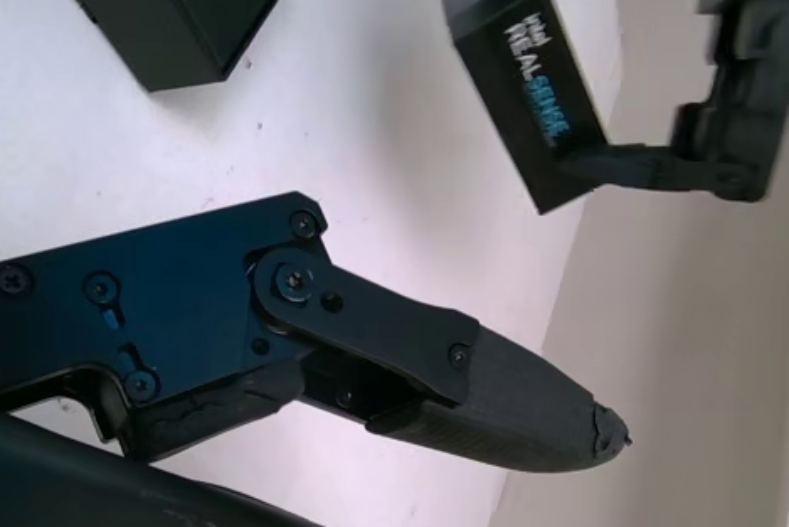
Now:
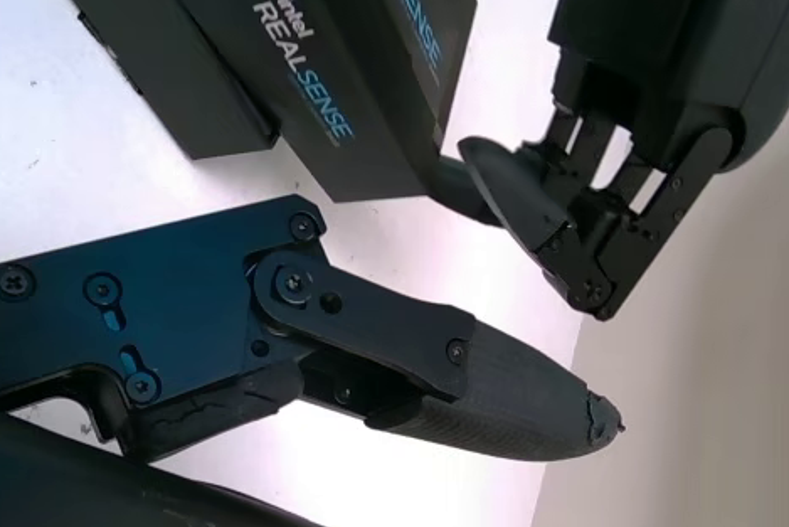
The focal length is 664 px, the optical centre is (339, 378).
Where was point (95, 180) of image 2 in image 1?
[47, 106]
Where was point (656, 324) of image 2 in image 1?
[628, 290]
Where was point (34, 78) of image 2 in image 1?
out of view
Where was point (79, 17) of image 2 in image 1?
out of view
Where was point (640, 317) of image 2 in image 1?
[612, 283]
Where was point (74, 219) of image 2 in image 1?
[26, 144]
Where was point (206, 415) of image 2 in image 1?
on the gripper
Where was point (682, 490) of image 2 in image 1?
[642, 452]
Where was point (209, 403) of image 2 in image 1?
on the gripper
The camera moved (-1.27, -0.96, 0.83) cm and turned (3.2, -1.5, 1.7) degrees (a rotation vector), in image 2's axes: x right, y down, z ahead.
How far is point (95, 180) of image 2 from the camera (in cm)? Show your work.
In image 1: (47, 106)
Lens distortion: small
Corrected for the turn = (47, 106) rotated by (-3.2, 1.5, -1.7) degrees = (66, 159)
Shift in x = 66 − 95 = -29 px
Pixels from centre = 66 − 339 = -273 px
Depth = (focal length × move right − pixels from centre × move ahead) / shift = (664 × (-1.27) − (-273) × 0.83) / (-29) = (-843.28 − (-226.59)) / (-29) = -616.69 / (-29) = 21.3 cm
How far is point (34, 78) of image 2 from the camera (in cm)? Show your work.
In image 1: out of view, so can't triangulate
Estimated depth ≈ 18.5 cm
